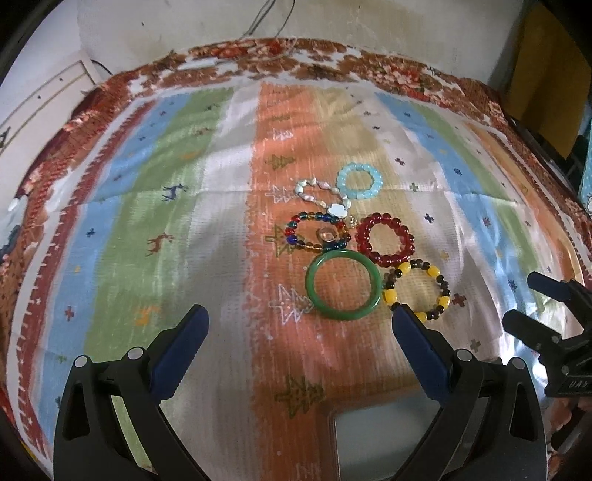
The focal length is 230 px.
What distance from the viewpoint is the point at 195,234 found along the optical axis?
0.738 feet

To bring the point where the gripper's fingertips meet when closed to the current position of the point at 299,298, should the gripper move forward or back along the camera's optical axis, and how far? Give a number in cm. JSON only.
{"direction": "forward", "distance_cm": 6.9}

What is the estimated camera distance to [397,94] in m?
0.536

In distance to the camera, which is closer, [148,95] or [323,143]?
[323,143]

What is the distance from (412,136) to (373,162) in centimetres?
16.3

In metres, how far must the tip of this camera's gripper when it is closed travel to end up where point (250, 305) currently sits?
0.075

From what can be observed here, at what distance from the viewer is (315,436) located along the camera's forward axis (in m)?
0.132

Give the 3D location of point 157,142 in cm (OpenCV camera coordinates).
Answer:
(-25.6, -18.3, 32.0)

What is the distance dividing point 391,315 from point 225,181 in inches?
9.73

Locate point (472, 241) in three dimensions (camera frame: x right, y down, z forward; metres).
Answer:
(0.243, -0.004, 0.254)

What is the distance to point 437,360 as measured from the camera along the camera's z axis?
6.2cm

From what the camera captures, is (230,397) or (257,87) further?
(257,87)

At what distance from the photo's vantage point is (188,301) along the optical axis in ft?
0.606

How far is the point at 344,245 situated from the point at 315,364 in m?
0.123

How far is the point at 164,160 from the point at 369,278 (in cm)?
33.3

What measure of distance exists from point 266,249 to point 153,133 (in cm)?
35.5

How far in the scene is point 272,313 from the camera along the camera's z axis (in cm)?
18.8

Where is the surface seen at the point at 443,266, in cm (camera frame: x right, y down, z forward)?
(16.9, 2.6, 23.0)

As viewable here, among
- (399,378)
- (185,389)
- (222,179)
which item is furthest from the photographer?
(222,179)

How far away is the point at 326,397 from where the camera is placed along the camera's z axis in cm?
15.3

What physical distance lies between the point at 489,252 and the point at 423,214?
127 millimetres

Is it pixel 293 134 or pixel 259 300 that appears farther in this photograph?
pixel 293 134

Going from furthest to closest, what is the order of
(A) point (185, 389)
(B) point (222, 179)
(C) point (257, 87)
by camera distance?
(C) point (257, 87) → (B) point (222, 179) → (A) point (185, 389)

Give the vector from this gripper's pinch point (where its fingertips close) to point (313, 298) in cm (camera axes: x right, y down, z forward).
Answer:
(1.2, 1.4, 7.0)

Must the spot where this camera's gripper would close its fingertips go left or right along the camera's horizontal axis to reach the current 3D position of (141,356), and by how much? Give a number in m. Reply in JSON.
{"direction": "left", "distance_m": 0.056}

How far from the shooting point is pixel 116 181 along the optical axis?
26.3 centimetres

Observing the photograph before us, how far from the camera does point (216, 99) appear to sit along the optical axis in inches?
16.25
